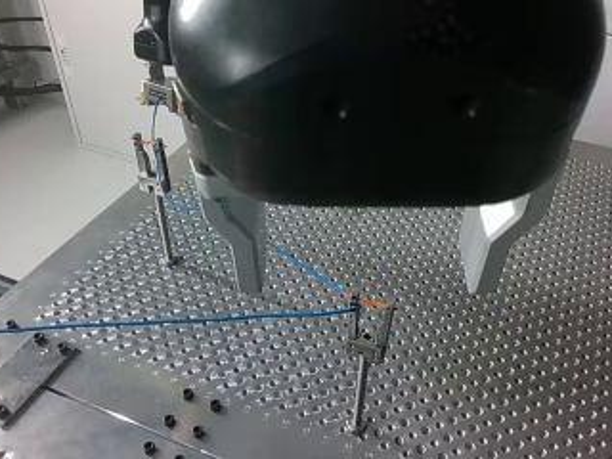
**I'm trying to figure out if the point at (159, 349) or the point at (100, 150) is closer to the camera. Which?
[a] the point at (100, 150)
[b] the point at (159, 349)**
[b] the point at (159, 349)

**I'd like the distance from the camera to the point at (52, 188).
[a] 1.027 m
[b] 3.920 m
[c] 2.007 m**
[c] 2.007 m

**the depth at the point at (43, 213)?
[a] 1.906 m
[b] 0.465 m
[c] 3.857 m
[d] 0.942 m**
[a] 1.906 m

**Say the depth of the point at (354, 226).
[a] 1.995 m
[b] 1.231 m
[c] 0.760 m
[d] 3.233 m**
[c] 0.760 m

**So how far is the point at (196, 289) from the point at (43, 213)?
[a] 5.788 m
[b] 2.887 m
[c] 1.441 m
[d] 0.719 m**
[c] 1.441 m

**Let me know the depth of the point at (196, 289).
[a] 0.665 m
[b] 2.618 m
[c] 1.319 m**
[a] 0.665 m

**Report the depth value at the point at (408, 238).
[a] 1.791 m
[b] 1.153 m
[c] 0.478 m
[d] 0.743 m**
[d] 0.743 m

